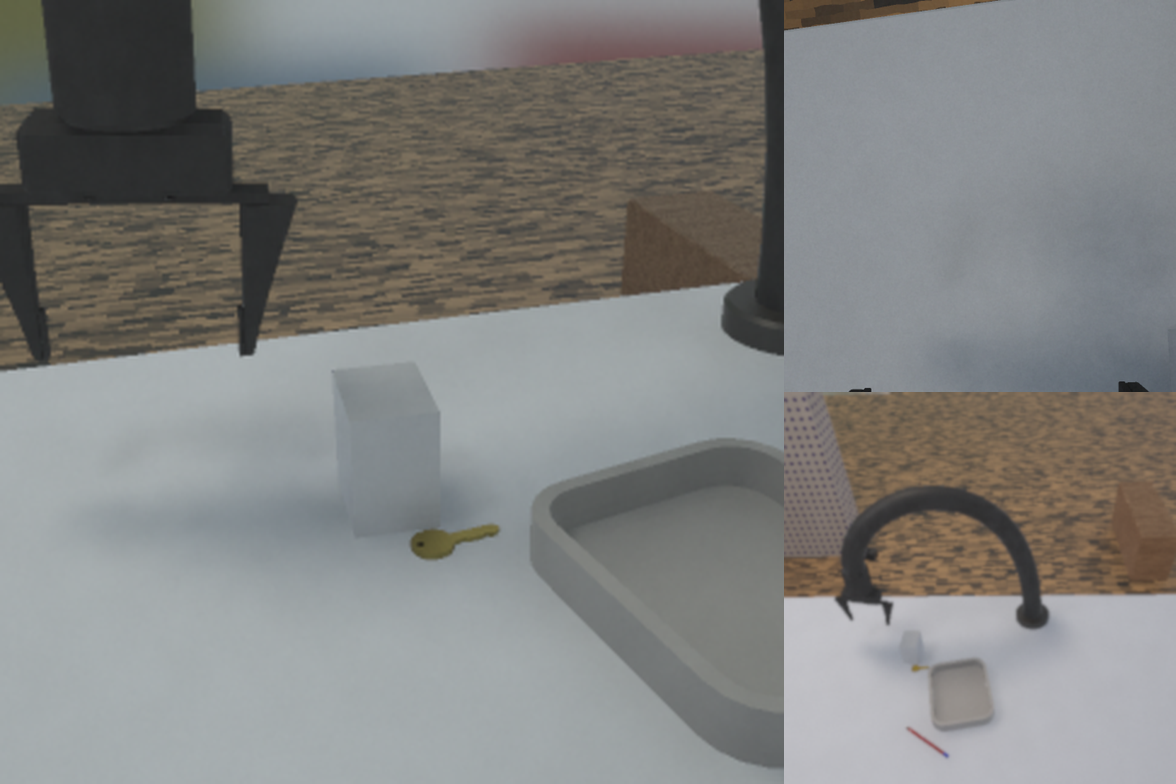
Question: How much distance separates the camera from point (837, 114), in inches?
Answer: Somewhere near 9.0 in.

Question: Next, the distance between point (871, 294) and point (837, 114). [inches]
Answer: Around 3.9 in, point to point.

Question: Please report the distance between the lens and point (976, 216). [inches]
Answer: Roughly 8.7 in.

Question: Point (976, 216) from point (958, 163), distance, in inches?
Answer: Roughly 1.2 in in a straight line.

